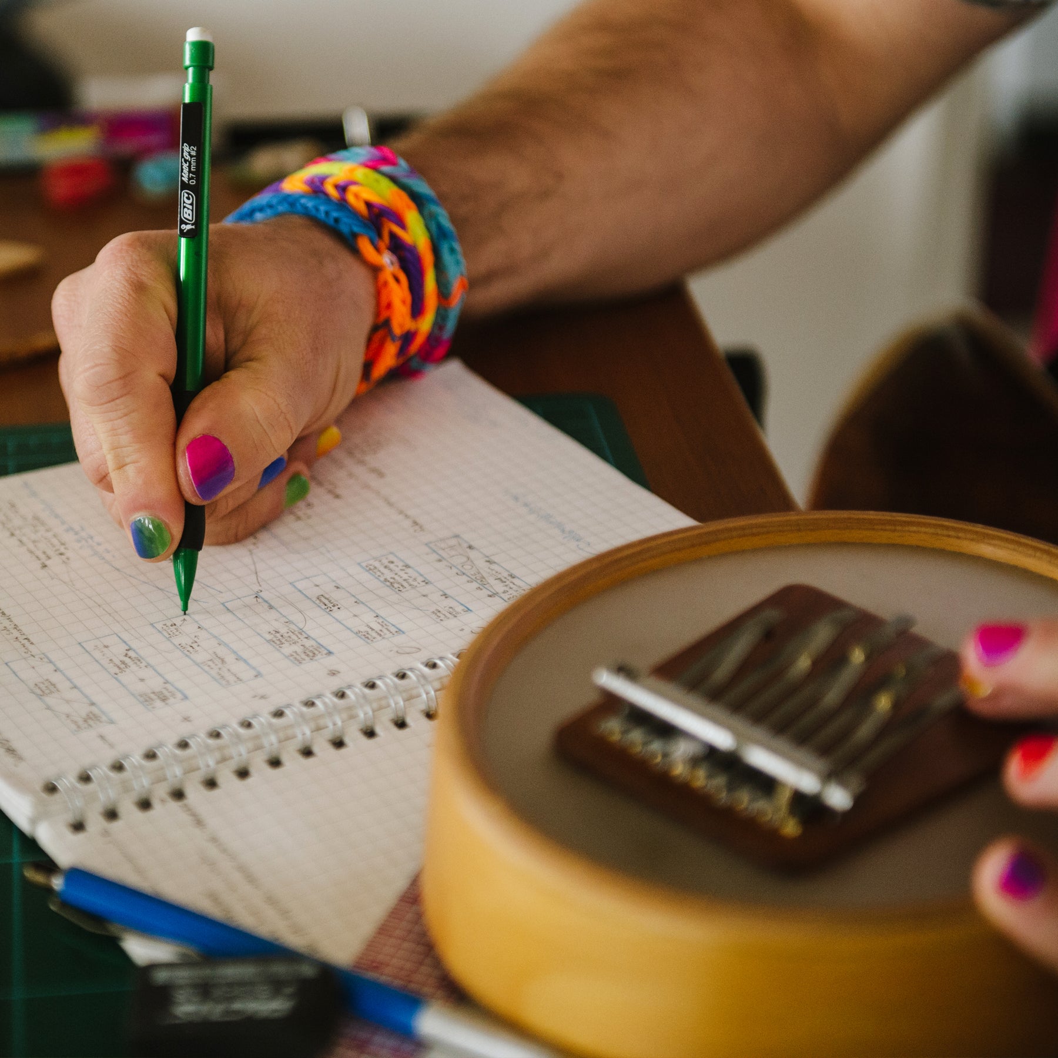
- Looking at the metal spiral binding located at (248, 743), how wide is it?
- 1.2 centimeters
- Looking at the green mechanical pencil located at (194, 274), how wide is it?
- 0.6 centimeters
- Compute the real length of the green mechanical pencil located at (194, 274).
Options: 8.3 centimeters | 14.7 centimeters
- 14.7 centimeters
